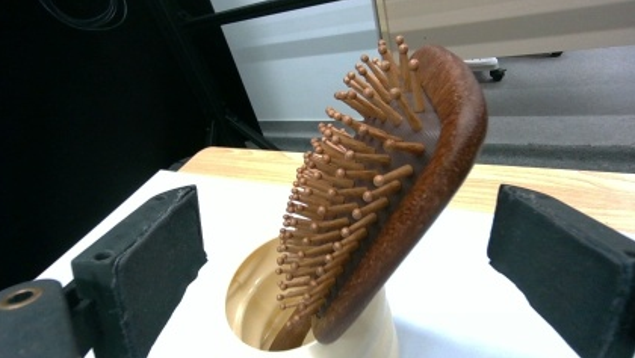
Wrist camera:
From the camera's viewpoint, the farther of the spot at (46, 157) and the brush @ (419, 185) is the spot at (46, 157).
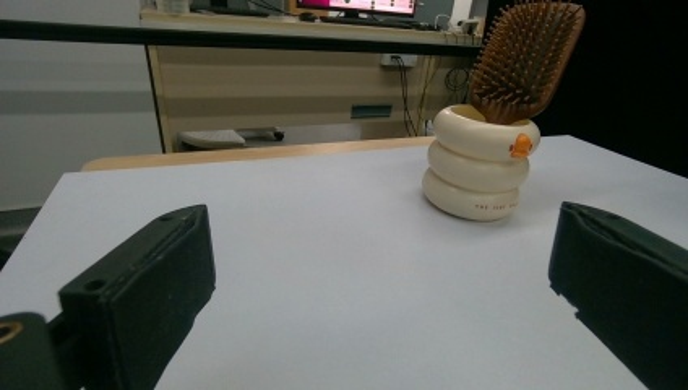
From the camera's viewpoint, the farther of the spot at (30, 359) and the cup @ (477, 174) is the cup @ (477, 174).
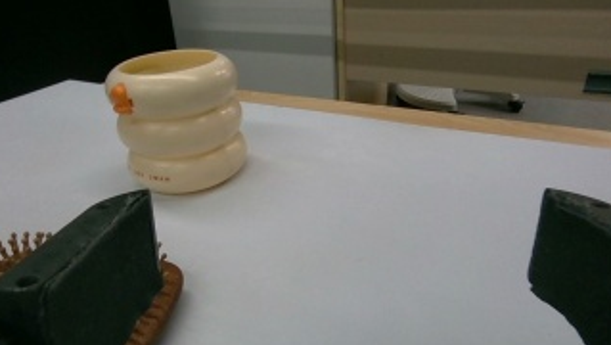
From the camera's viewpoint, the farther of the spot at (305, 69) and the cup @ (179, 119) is the spot at (305, 69).
